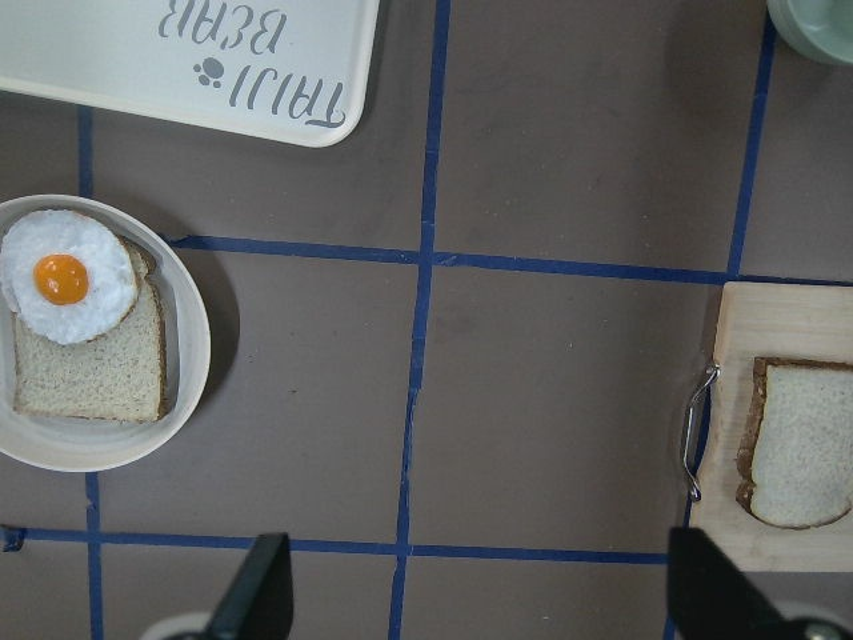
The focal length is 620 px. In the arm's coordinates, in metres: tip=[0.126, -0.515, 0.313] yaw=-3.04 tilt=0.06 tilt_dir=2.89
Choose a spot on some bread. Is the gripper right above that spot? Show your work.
Bread: at (795, 456)
Going straight down, the gripper lands at: (422, 342)
Offset right in the image ≈ 0.288 m
Offset up in the image ≈ -0.098 m
Image right, in the arm's axes = (cos(yaw), sin(yaw)) = (cos(-3.04), sin(-3.04)) = (-0.995, -0.101)
Image up, in the arm's axes = (-sin(yaw), cos(yaw)) = (0.101, -0.995)
Move = offset right × image right + offset up × image up = 0.288 × (-0.995, -0.101) + (-0.098) × (0.101, -0.995) = (-0.296, 0.068) m
Goal = tip + move = (0.126, -0.515) + (-0.296, 0.068) = (-0.170, -0.447) m
Distance to move = √((-0.296)² + 0.068²) = 0.304 m
Lined up (within 0.02 m)? 0.304 ≥ 0.02, so no
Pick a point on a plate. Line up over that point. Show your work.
Plate: at (48, 443)
Going straight down, the gripper lands at: (422, 342)
Offset right in the image ≈ -0.280 m
Offset up in the image ≈ -0.066 m
Image right, in the arm's axes = (cos(yaw), sin(yaw)) = (cos(-3.04), sin(-3.04)) = (-0.995, -0.101)
Image up, in the arm's axes = (-sin(yaw), cos(yaw)) = (0.101, -0.995)
Move = offset right × image right + offset up × image up = -0.280 × (-0.995, -0.101) + (-0.066) × (0.101, -0.995) = (0.272, 0.094) m
Goal = tip + move = (0.126, -0.515) + (0.272, 0.094) = (0.398, -0.421) m
Distance to move = √(0.272² + 0.094²) = 0.288 m
Lined up before the move (within 0.02 m)? 0.288 ≥ 0.02, so no
